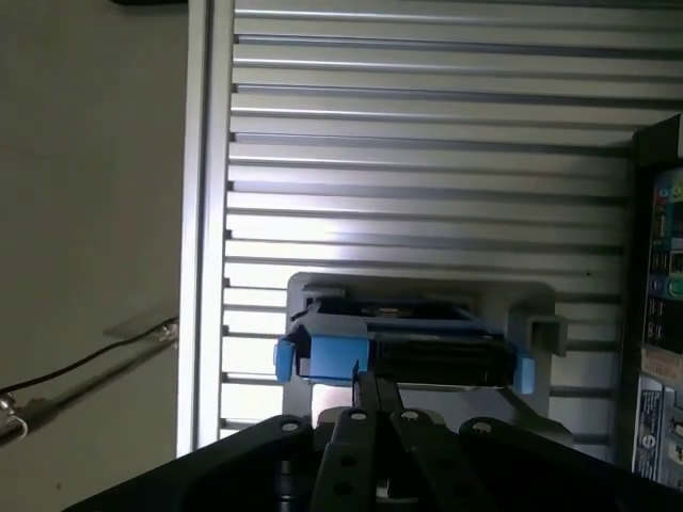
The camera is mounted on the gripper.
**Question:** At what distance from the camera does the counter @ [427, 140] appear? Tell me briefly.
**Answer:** The camera is 33.9 centimetres from the counter @ [427, 140].

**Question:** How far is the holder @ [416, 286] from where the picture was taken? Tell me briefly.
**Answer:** Roughly 34.1 centimetres.

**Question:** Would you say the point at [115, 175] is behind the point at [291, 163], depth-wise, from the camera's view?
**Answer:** yes

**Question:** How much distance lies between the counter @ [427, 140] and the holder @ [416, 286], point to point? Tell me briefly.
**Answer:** My estimate is 11.9 centimetres.

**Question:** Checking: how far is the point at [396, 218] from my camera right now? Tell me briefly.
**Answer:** About 34.1 centimetres from the camera.

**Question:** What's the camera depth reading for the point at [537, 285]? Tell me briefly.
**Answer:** That's 33.9 centimetres.

